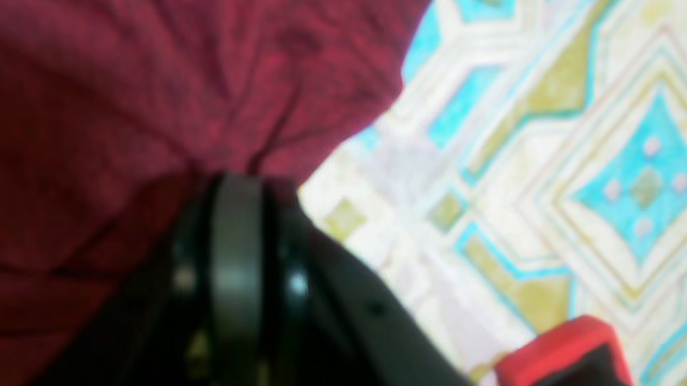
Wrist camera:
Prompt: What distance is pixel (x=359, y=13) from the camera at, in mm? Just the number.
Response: 109

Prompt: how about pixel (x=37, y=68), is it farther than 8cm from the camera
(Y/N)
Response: Y

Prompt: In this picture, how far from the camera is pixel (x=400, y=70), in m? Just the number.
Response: 0.115

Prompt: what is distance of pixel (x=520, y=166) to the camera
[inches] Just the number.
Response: 5.3

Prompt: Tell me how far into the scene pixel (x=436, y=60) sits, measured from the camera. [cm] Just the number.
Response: 12.5

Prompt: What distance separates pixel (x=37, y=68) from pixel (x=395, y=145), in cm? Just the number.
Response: 7.2

